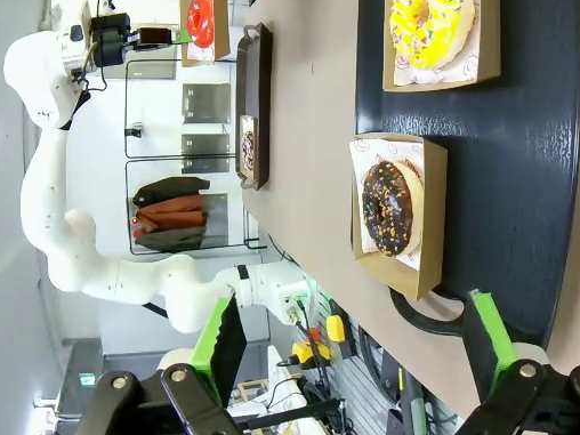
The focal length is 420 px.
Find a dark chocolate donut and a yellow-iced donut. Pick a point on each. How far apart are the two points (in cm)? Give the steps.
Dark chocolate donut: pixel (386, 196), depth ~ 39.4 cm
Yellow-iced donut: pixel (432, 11), depth ~ 30.8 cm
Offset in the image plane ~ 15.3 cm
Depth offset = 39.4 - 30.8 = 8.6 cm
Straight-line distance = sqrt(offset in the image plane**2 + depth offset**2) = sqrt(15.3**2 + 8.6**2) = 17.6 cm
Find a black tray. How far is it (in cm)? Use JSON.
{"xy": [508, 129], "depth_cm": 29.2}
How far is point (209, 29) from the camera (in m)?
0.560
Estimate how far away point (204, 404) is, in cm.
8.1
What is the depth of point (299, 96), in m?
0.721
